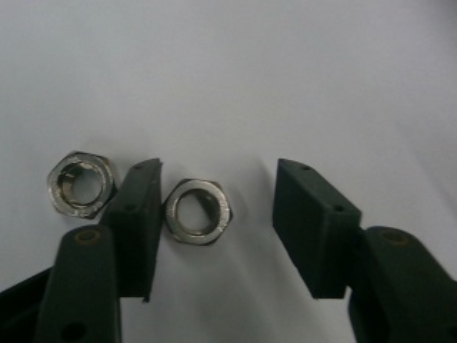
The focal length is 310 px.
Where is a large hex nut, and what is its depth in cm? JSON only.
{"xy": [80, 162], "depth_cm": 9.9}
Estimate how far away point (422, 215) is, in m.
0.11
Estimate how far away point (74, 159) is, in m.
0.10
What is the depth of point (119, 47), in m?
0.12
